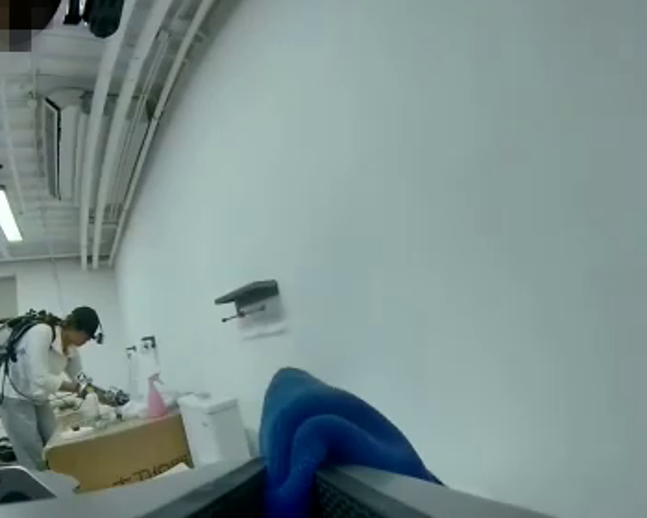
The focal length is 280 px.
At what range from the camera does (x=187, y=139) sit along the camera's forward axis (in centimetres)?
154.4

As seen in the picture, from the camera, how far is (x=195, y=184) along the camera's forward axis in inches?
56.94

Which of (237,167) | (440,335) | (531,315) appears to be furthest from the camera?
(237,167)

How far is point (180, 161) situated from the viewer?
1.62m

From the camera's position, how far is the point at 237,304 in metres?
1.03

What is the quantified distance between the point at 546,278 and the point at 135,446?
142.6cm

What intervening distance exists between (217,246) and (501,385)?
3.874 feet

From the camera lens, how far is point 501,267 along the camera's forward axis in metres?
0.49

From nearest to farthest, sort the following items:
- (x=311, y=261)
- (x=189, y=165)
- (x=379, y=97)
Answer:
1. (x=379, y=97)
2. (x=311, y=261)
3. (x=189, y=165)

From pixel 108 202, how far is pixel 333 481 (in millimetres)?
3549

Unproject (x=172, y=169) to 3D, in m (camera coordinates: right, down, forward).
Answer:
(-0.970, -0.631, 1.716)

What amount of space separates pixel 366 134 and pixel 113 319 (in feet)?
15.41

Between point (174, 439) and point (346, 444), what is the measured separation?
128.3cm

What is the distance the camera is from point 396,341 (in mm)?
625

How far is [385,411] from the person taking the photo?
62.0 centimetres

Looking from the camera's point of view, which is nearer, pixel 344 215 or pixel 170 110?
pixel 344 215

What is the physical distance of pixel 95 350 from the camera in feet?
10.85

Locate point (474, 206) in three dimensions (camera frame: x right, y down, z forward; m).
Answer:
(0.296, -0.112, 0.538)

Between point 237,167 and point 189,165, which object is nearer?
point 237,167

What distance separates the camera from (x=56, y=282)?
10.930 feet

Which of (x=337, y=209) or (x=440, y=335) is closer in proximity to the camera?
(x=440, y=335)

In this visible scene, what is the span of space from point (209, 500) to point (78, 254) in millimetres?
5332

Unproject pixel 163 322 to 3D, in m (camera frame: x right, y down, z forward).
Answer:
(-1.222, 0.448, 1.886)
